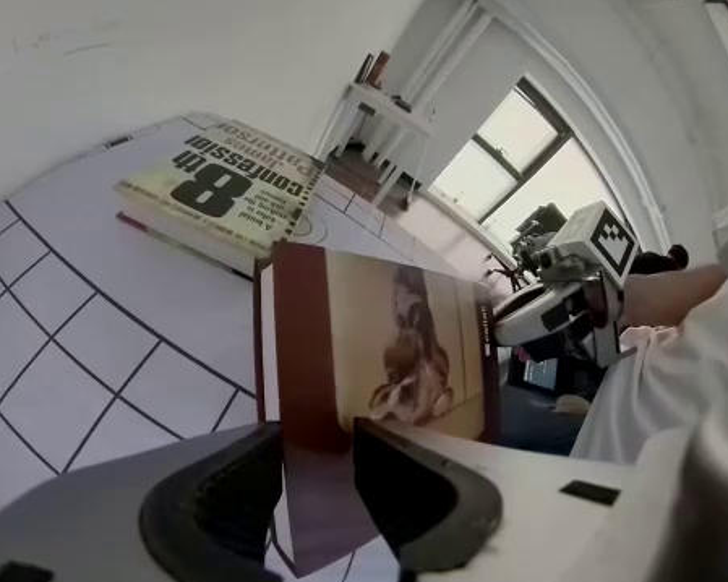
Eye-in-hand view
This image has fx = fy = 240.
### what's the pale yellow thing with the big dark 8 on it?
It's a book, lying on the white surface with the black grid lines.

### Let me know the depth of the surface at (475,158). I need it in cm. Format: JSON
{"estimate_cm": 267.0}

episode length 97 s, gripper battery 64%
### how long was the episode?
The episode was 97 s long.

### Quick one: depth of the brown book near (383,362)? I need it in cm. Format: JSON
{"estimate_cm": 12.2}

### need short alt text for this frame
Gripper at a book on a grid-lined table

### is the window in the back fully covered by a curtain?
No, it's uncovered.

